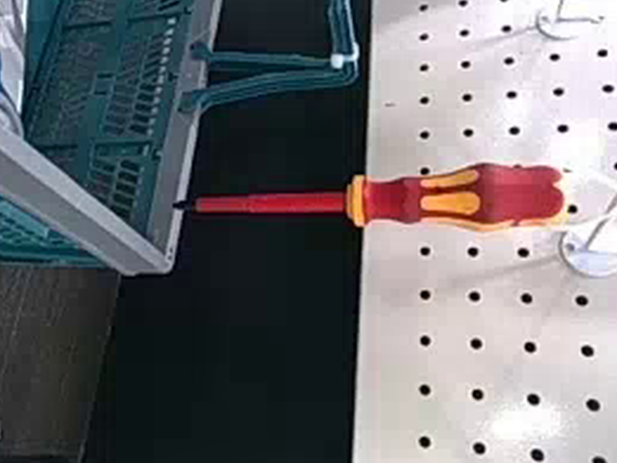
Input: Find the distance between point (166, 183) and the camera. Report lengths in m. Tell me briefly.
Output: The distance from the camera to point (166, 183) is 0.332 m.
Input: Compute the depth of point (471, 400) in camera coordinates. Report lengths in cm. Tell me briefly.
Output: Point (471, 400) lies at roughly 30.9 cm from the camera.
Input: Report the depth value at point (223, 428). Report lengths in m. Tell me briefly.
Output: The depth of point (223, 428) is 0.451 m.
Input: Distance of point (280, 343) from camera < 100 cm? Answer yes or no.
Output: Yes
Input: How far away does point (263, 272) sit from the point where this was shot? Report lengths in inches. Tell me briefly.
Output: The z-distance from the camera to point (263, 272) is 19.4 in.
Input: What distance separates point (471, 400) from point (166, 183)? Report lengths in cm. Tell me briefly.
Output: Measured point to point, point (471, 400) and point (166, 183) are 22.9 cm apart.
